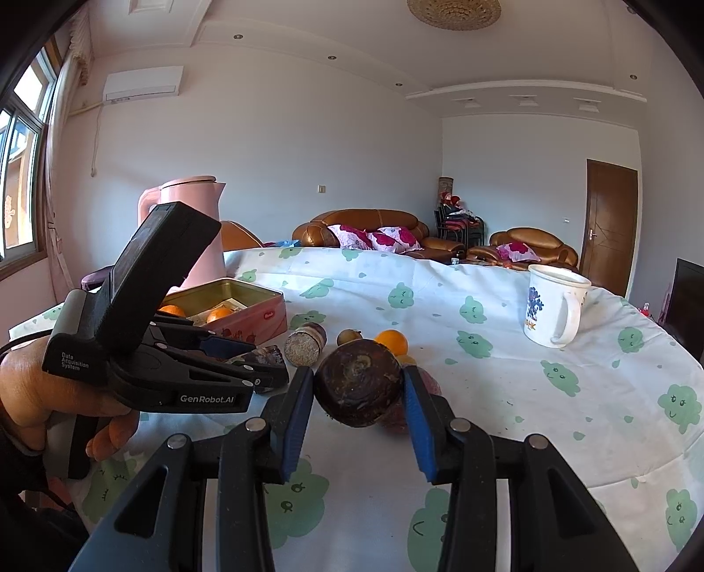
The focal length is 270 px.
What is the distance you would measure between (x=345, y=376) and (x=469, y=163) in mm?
4829

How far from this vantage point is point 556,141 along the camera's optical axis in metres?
2.634

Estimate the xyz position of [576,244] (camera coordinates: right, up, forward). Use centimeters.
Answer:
(319.4, 84.3, 287.2)

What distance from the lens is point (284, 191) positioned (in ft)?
8.698

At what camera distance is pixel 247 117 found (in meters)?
2.117

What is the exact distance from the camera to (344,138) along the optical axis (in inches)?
114.54

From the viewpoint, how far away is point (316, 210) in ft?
9.726

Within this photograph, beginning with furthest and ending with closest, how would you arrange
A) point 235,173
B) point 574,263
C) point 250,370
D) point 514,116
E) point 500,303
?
point 514,116
point 574,263
point 235,173
point 500,303
point 250,370

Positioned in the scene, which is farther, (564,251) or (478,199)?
(478,199)

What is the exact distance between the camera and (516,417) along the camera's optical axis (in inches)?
7.19

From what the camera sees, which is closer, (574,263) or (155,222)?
(155,222)

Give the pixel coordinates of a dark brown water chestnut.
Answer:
(359, 385)

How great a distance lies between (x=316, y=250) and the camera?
1.789 ft

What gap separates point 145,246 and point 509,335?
1.283 feet

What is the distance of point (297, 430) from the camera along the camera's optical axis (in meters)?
0.084

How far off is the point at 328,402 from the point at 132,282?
103 millimetres

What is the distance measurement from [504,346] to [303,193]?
114.46 inches

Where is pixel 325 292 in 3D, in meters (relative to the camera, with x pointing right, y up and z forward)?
(-0.051, 0.017, 0.459)
